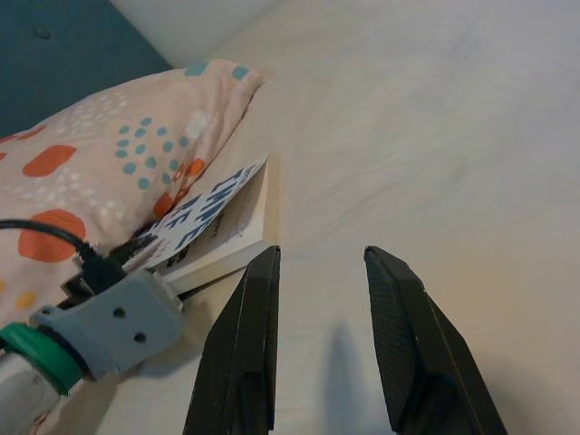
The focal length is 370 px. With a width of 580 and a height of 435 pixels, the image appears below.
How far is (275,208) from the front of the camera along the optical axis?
1.001 feet

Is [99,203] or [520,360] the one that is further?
[99,203]

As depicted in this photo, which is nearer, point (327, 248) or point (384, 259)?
point (384, 259)

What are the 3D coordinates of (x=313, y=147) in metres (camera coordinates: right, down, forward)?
(0.021, -0.060, 0.334)

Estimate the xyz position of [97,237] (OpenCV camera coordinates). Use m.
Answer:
(-0.196, 0.025, 0.372)

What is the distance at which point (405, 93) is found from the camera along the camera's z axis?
29.9cm

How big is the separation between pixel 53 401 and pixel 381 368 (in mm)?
218

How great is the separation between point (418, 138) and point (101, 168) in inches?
13.57

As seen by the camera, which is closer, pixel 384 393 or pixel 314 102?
pixel 384 393

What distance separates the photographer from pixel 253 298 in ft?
0.267

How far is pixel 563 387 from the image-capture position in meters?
0.120

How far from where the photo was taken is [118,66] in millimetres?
843

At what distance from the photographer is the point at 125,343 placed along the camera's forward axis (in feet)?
0.698

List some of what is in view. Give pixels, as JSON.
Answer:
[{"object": "book", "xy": [217, 217]}]

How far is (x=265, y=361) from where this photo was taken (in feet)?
0.225

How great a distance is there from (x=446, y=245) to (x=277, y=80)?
42.0 cm

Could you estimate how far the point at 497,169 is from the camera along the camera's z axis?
0.643ft

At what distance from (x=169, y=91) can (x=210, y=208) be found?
27.0 cm
